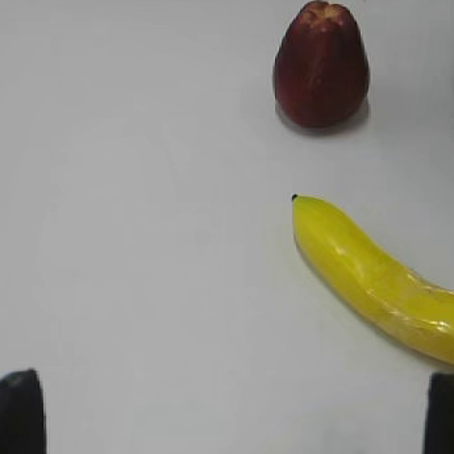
[request] How far into the scene is the banana seen at (416,299), counting from the camera?
[reply] 36.3 cm.
[request] How far do the fingertips need to slide left or right to match up with the banana seen at (416,299)?
[reply] Right: 10.5 cm.
